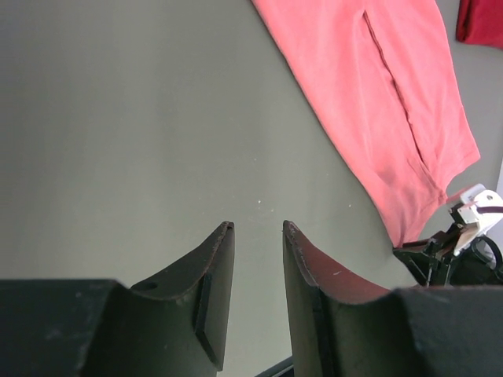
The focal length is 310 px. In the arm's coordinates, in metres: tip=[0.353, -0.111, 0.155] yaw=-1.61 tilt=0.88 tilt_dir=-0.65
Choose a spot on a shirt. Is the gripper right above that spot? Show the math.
Shirt: at (357, 106)
Where the gripper would land: (167, 186)
Offset right in the image ≈ 0.226 m
Offset up in the image ≈ 0.074 m
Image right, in the arm's axes = (cos(yaw), sin(yaw)) = (cos(-1.61), sin(-1.61)) = (-0.039, -0.999)
Image up, in the arm's axes = (-sin(yaw), cos(yaw)) = (0.999, -0.039)
Move = offset right × image right + offset up × image up = 0.226 × (-0.039, -0.999) + 0.074 × (0.999, -0.039) = (0.065, -0.229) m
Target = tip + move = (0.353, -0.111) + (0.065, -0.229) = (0.418, -0.340) m
Length of the move = √(0.065² + (-0.229)²) = 0.238 m
Lined up (within 0.02 m)? 0.238 ≥ 0.02, so no
